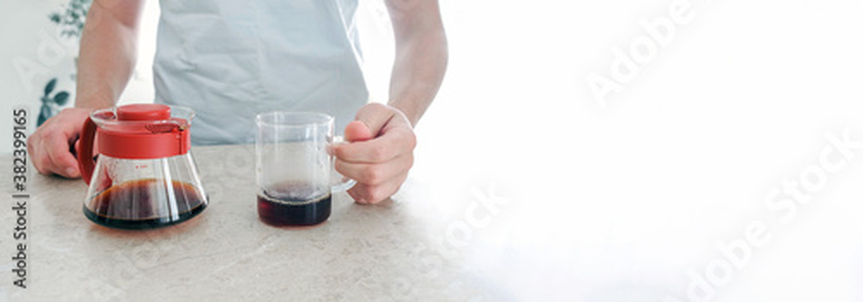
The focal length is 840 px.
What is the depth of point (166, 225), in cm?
79.4
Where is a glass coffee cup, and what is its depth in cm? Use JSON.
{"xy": [296, 168], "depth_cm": 84.0}
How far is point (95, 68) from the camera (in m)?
1.17
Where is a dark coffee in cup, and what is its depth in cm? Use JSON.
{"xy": [292, 206], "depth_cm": 82.1}
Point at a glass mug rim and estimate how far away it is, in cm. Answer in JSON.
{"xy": [292, 119], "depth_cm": 87.8}
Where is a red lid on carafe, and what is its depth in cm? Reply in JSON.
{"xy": [144, 133], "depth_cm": 76.1}
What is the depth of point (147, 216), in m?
0.79
